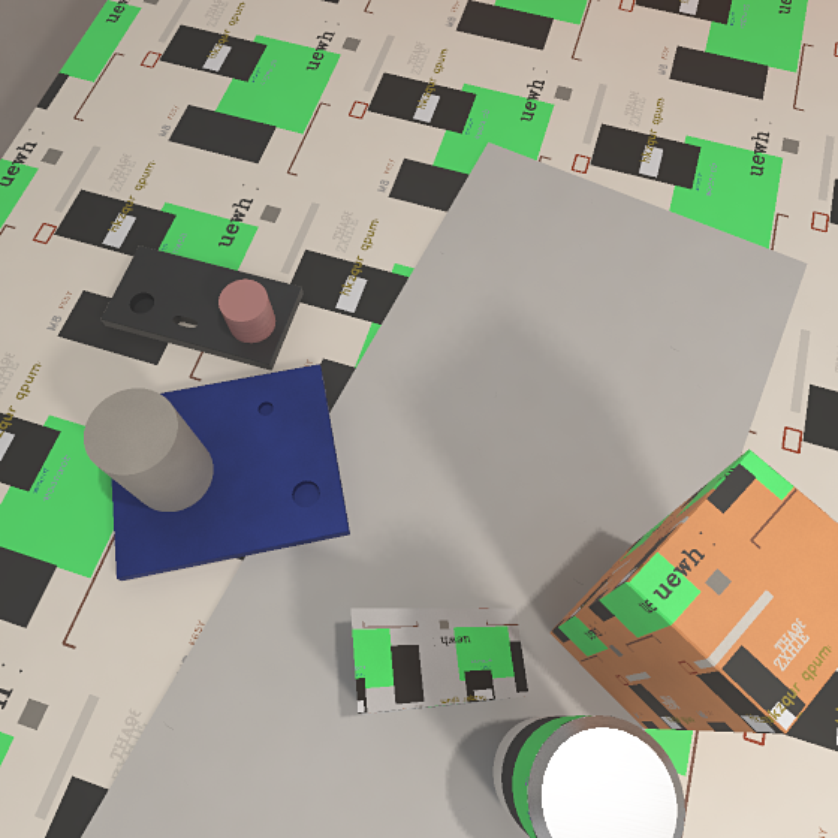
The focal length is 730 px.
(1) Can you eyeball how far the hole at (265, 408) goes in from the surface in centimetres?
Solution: 0.4
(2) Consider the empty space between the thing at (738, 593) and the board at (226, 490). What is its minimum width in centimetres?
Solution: 12.1
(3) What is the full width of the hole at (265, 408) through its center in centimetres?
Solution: 0.9
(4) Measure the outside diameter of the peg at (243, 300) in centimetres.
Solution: 2.9
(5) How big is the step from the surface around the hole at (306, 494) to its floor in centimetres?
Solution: 0.6
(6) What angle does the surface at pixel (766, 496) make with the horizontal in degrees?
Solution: 0
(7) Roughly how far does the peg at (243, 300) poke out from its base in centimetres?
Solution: 2.6
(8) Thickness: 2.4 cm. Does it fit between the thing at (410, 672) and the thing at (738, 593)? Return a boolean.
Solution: False
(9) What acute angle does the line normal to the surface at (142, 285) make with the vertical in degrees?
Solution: 1
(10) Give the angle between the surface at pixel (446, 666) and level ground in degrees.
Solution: 38
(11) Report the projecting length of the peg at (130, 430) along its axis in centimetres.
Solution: 6.7
